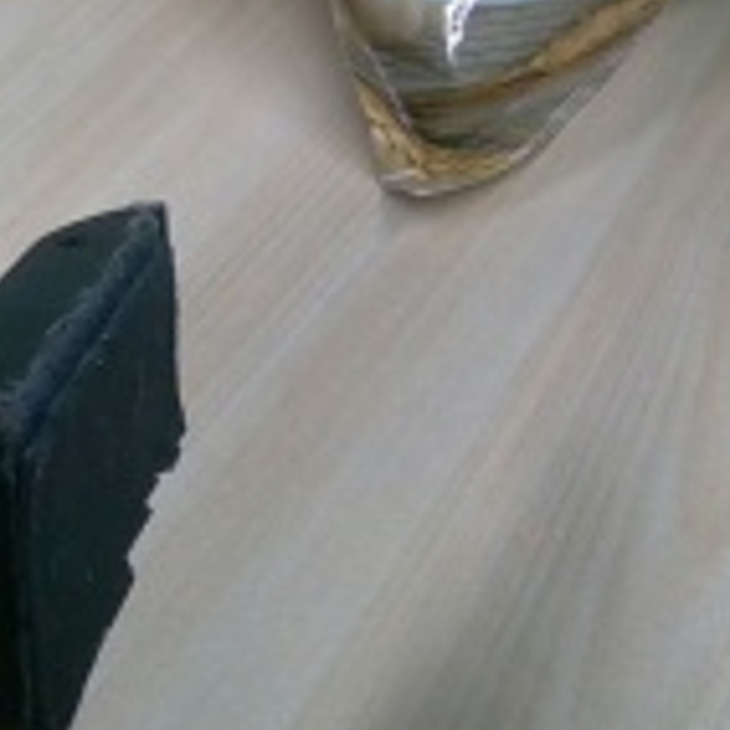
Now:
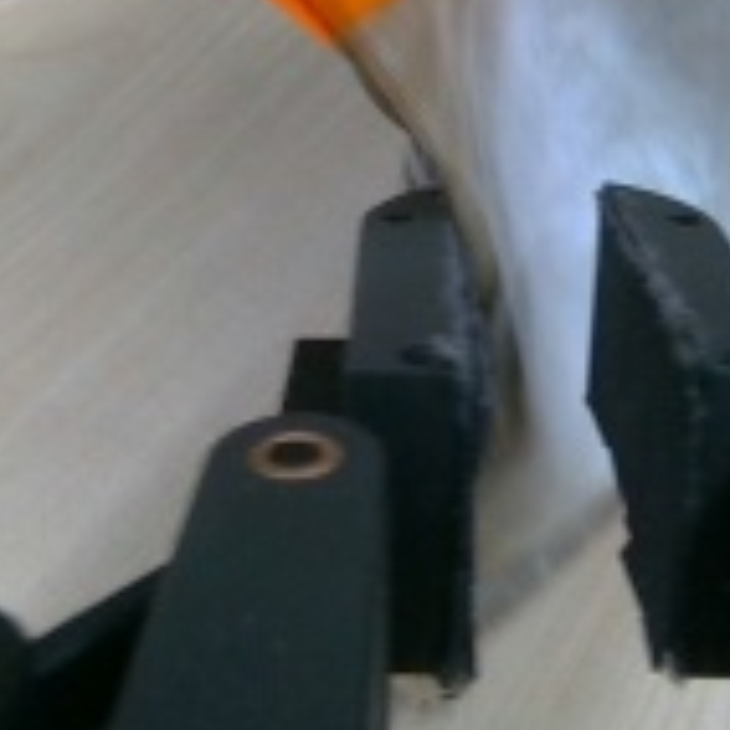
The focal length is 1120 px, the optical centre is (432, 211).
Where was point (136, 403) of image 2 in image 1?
hidden
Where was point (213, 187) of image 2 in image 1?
[159, 98]
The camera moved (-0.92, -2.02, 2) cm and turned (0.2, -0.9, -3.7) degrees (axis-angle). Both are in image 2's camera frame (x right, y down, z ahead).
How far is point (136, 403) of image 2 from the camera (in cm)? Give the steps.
In image 1: hidden, so can't triangulate
Depth ≈ 16.9 cm
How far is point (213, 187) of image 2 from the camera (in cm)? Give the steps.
In image 1: (159, 98)
Lens distortion: small
Corrected for the turn = (159, 98) rotated by (-0.2, 0.9, 3.7) degrees = (185, 86)
Parallax in y = 86 − 187 = -101 px
Pixels from centre = 86 − 211 = -125 px
Depth = (focal length × move down − pixels from centre × move ahead) ÷ parallax = (1120 × (-2.02) − (-125) × 2) ÷ (-101) = (-2262.4 − (-250)) ÷ (-101) = -2012.4 ÷ (-101) = 19.9 cm
